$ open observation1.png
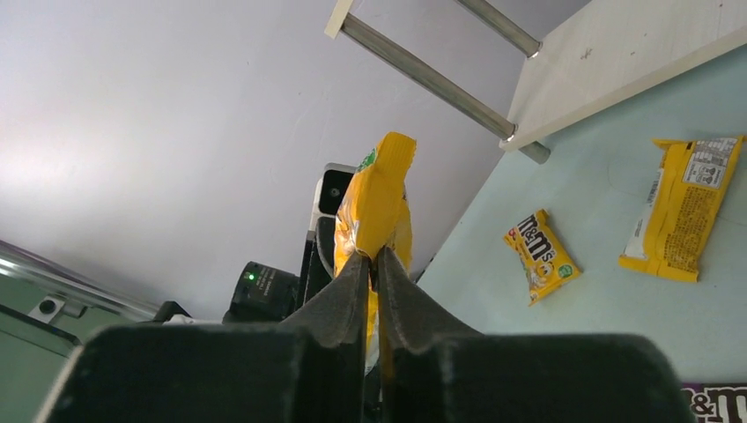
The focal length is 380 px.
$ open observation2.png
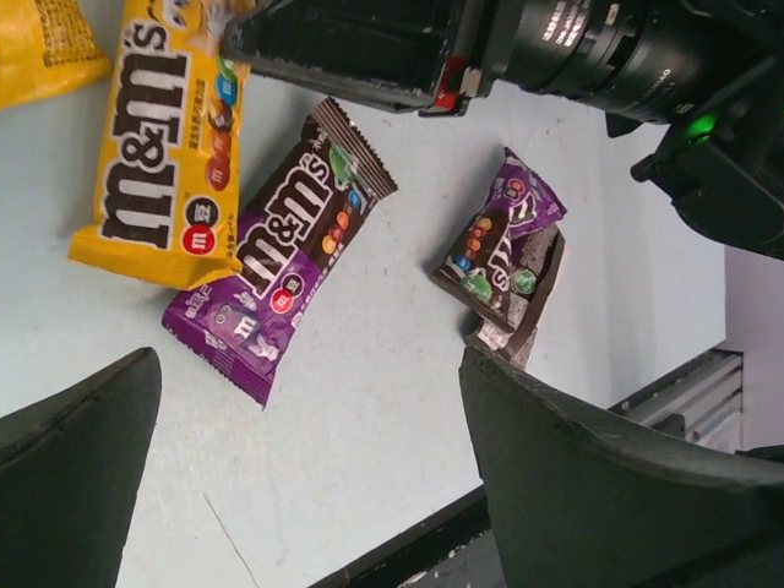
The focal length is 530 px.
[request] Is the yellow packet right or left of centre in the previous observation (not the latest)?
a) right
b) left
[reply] a
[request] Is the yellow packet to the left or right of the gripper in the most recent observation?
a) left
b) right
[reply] a
